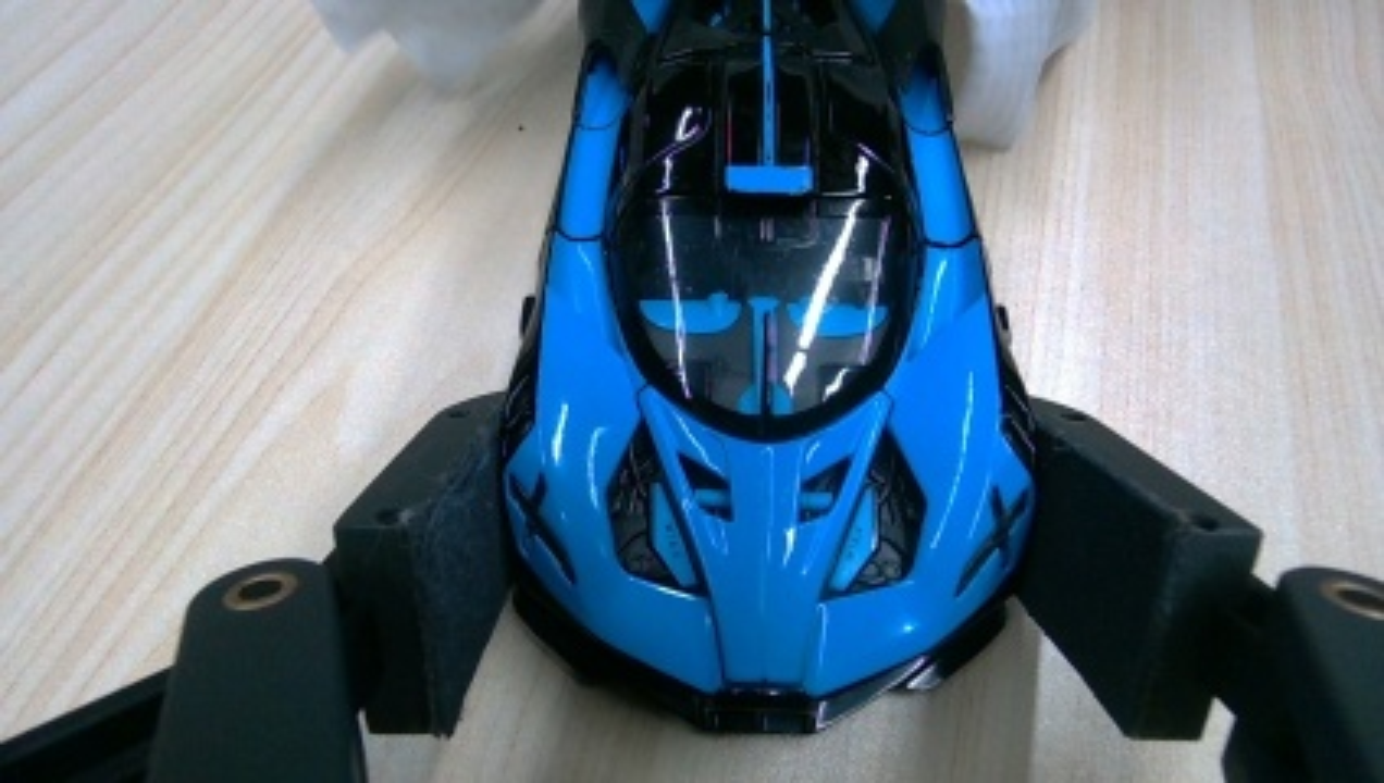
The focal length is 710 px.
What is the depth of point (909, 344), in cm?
8.2
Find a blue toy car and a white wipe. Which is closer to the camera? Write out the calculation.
Blue toy car: pixel (765, 432), depth ≈ 7.8 cm
White wipe: pixel (1006, 34), depth ≈ 12.4 cm
Depths: 7.8 < 12.4
Closer: blue toy car
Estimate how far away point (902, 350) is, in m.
0.082
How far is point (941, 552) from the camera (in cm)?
7.5
